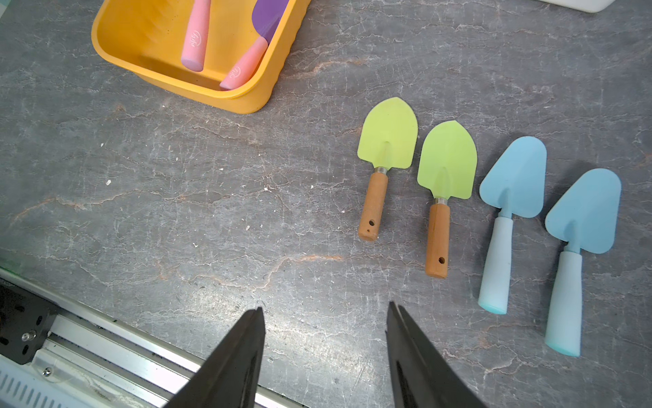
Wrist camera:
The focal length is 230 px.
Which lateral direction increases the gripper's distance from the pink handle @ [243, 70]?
Right.
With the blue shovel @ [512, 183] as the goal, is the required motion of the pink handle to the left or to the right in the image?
Right.
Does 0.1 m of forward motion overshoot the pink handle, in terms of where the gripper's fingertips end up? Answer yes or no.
No.
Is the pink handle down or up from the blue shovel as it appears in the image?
Up.
